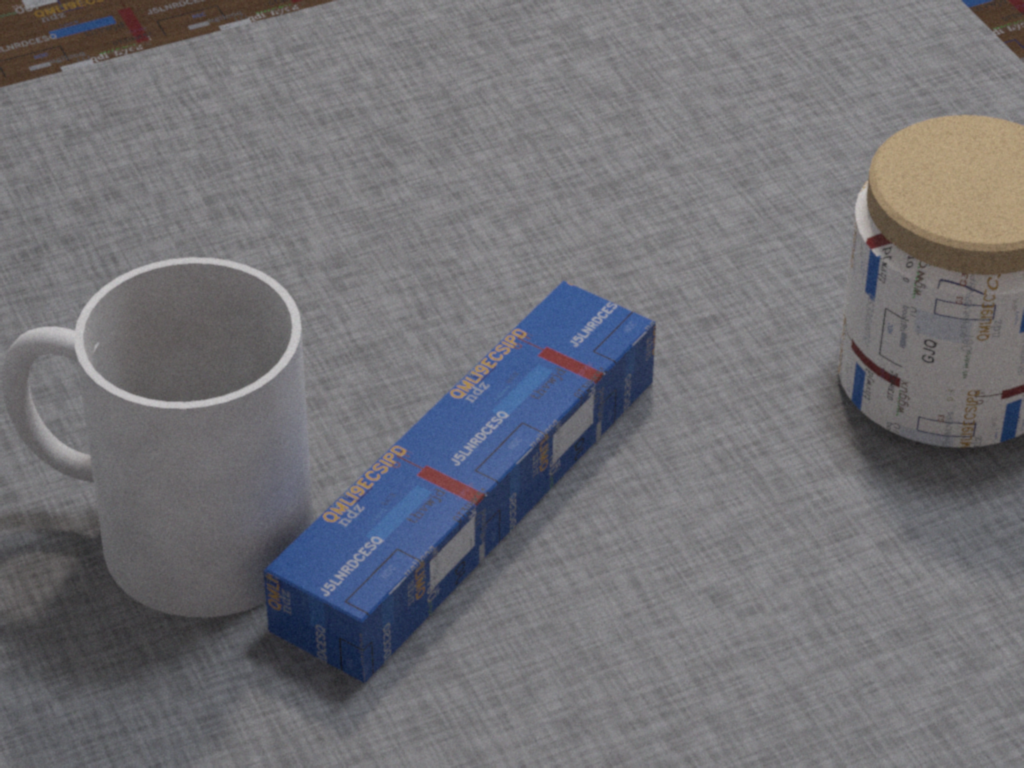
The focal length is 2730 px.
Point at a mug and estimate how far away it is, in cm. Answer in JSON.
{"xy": [183, 462], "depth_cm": 94.4}
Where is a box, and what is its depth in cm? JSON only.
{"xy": [458, 481], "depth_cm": 100.3}
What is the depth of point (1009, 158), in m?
1.031
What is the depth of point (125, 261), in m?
1.145
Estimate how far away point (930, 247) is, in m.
1.001
